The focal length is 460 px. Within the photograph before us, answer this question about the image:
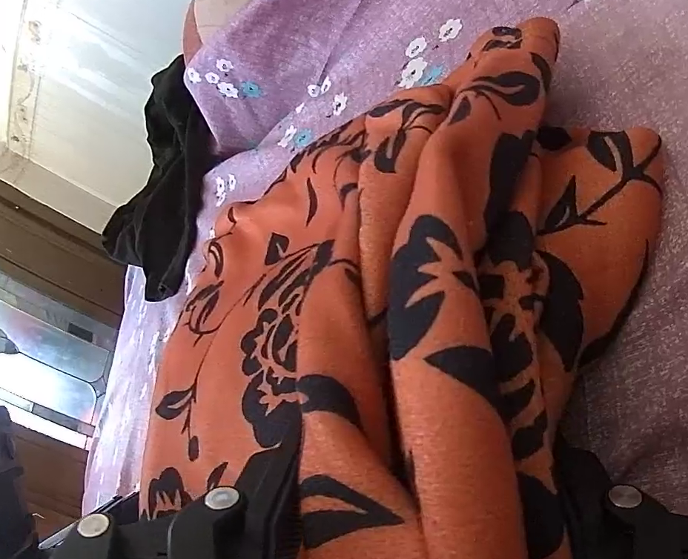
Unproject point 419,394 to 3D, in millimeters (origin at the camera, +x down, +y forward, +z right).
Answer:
(20, 77, 13)

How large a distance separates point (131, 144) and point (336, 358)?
1157 mm

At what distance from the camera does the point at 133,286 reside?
84.8 cm

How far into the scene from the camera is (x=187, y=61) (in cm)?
51.0

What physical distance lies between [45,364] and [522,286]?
4.255 feet

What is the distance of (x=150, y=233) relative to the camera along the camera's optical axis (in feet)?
1.893

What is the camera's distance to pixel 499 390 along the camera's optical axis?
77 millimetres

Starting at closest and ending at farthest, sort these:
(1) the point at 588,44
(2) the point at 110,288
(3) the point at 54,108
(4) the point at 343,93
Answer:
(1) the point at 588,44, (4) the point at 343,93, (3) the point at 54,108, (2) the point at 110,288

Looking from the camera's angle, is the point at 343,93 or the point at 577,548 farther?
the point at 343,93

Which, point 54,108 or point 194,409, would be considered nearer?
point 194,409

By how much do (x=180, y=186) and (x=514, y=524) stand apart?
58.8 centimetres

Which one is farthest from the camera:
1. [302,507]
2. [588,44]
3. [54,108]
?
[54,108]

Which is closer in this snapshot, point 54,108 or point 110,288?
point 54,108

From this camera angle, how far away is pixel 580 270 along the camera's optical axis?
99 millimetres

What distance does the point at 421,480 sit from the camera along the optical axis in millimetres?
71

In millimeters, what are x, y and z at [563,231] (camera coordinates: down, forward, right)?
(-12, 104, 54)

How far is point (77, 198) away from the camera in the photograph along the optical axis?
3.954 feet

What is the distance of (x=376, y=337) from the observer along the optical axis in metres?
0.098

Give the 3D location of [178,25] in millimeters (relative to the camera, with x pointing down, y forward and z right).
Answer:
(-1006, 1547, -704)

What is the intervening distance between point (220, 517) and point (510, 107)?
0.121 metres

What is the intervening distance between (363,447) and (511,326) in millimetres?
39

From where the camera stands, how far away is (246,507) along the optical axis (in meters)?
0.082

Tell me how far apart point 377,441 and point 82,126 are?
1.235 m
